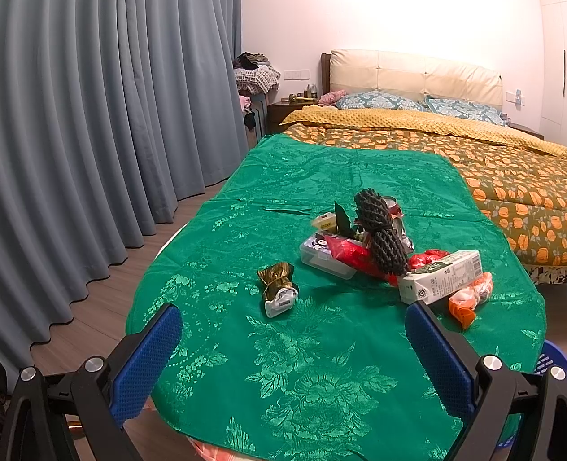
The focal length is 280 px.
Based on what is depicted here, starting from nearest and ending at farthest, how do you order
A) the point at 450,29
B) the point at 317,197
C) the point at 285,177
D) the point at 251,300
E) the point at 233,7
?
the point at 251,300, the point at 317,197, the point at 285,177, the point at 450,29, the point at 233,7

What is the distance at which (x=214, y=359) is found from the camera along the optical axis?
0.28 meters

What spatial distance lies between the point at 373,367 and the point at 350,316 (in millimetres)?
81

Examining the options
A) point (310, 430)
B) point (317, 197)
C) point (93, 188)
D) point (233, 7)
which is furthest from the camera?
point (233, 7)

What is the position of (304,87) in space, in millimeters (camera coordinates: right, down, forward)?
(201, -1412, 2456)

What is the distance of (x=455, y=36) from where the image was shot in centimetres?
167.0

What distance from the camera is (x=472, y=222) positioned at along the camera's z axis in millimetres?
490

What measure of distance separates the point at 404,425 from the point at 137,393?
247 millimetres

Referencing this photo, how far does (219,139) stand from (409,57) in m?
1.78

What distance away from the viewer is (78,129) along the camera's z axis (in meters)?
0.90

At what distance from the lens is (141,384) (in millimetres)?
73

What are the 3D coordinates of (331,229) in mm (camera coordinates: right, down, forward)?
(77, -2, 435)

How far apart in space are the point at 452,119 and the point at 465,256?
156.1cm

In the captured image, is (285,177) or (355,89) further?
(355,89)

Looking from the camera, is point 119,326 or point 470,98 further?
point 470,98

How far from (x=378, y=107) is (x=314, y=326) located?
78.32 inches

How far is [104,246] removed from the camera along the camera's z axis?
1.18 metres

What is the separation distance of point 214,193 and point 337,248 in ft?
5.47

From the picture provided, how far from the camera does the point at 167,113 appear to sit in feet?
4.87

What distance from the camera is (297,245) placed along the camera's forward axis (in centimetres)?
47.1

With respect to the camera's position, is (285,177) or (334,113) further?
(334,113)

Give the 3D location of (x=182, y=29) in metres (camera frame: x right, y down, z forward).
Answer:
(-0.685, -1.333, 1.375)

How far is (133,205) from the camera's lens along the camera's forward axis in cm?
135.2
